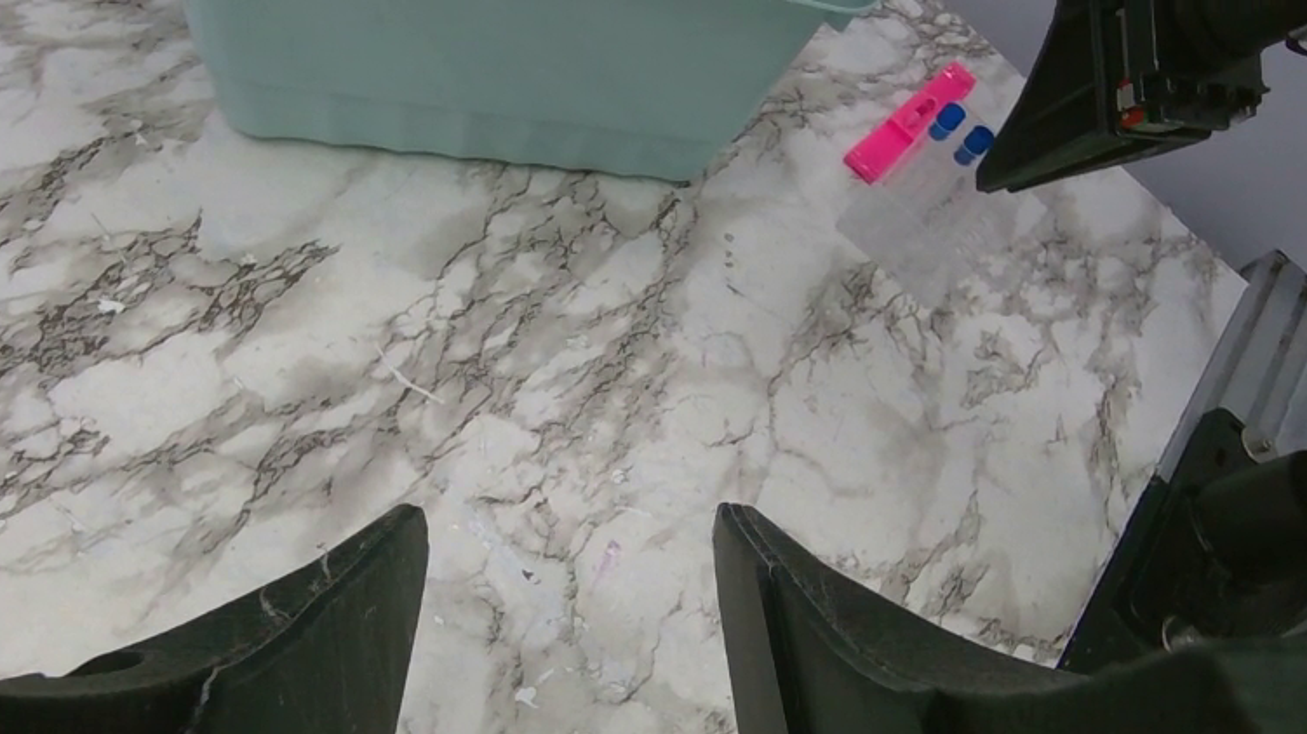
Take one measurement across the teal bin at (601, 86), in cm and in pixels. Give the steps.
Real size ≈ 24.5 cm
Edges: (216, 90), (768, 90)
Apparent size = 768 - 216 = 552 px
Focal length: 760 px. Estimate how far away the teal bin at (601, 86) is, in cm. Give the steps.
Depth = focal length × real size / apparent size = 760 × 24.5 / 552 = 33.7 cm
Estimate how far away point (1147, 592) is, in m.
0.40
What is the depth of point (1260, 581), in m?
0.41
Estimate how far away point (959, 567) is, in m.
0.38
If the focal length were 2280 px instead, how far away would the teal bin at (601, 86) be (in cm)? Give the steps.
Depth = focal length × real size / apparent size = 2280 × 24.5 / 552 = 101.2 cm
